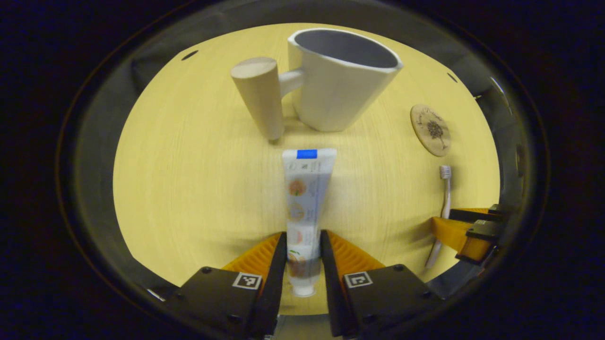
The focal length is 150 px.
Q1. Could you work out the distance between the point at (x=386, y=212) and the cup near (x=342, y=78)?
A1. Measured in 3D, the distance from the point at (x=386, y=212) to the cup near (x=342, y=78) is 0.165 metres.

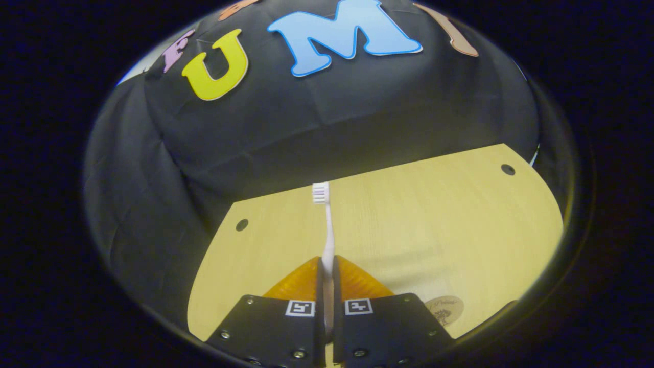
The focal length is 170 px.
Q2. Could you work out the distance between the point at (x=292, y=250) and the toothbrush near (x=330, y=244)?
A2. Measured in 3D, the distance from the point at (x=292, y=250) to the toothbrush near (x=330, y=244) is 0.302 metres.

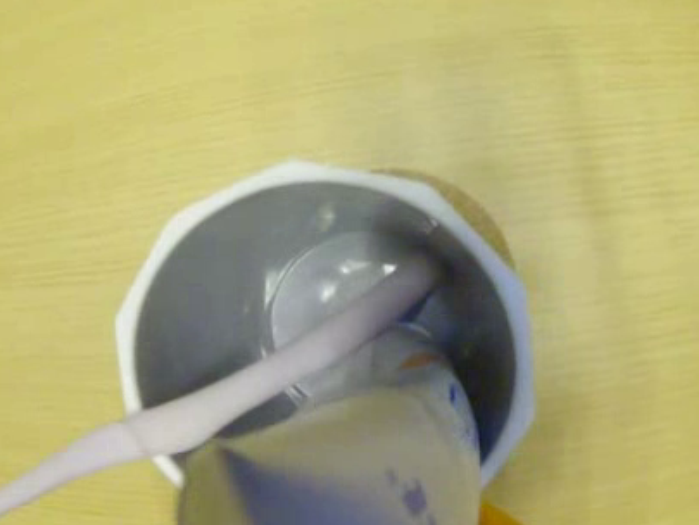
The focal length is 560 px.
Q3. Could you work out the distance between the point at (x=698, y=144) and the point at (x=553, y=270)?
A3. Measured in 3D, the distance from the point at (x=698, y=144) to the point at (x=553, y=270) is 0.120 metres.

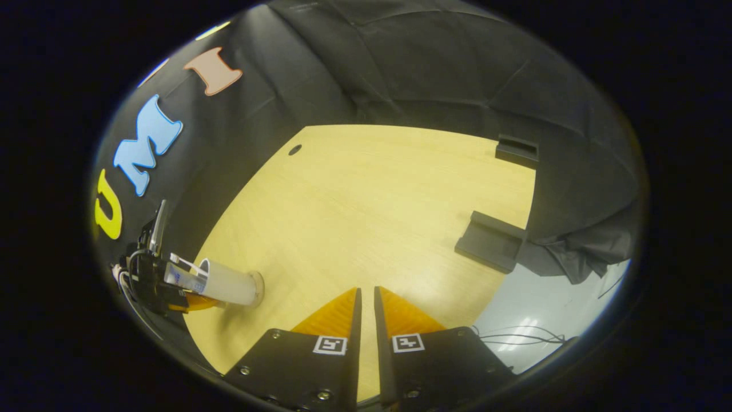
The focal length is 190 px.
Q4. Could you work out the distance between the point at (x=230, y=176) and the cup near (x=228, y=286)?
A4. Measured in 3D, the distance from the point at (x=230, y=176) to the cup near (x=228, y=286) is 0.564 metres.

